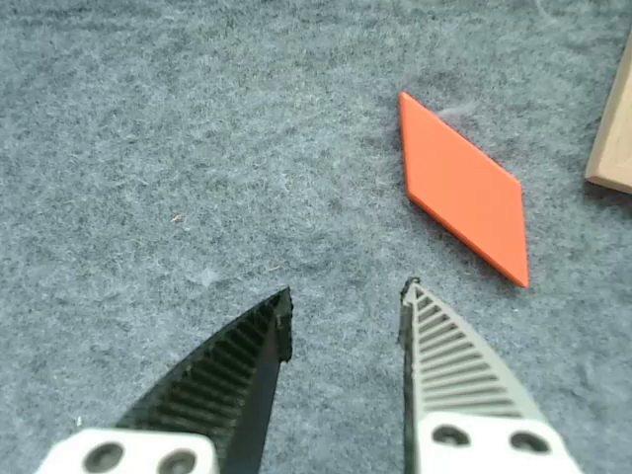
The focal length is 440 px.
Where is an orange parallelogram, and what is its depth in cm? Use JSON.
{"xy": [455, 182], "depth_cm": 14.5}
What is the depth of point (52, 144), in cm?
17.2
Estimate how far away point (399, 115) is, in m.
0.156
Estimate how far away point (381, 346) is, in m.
0.152
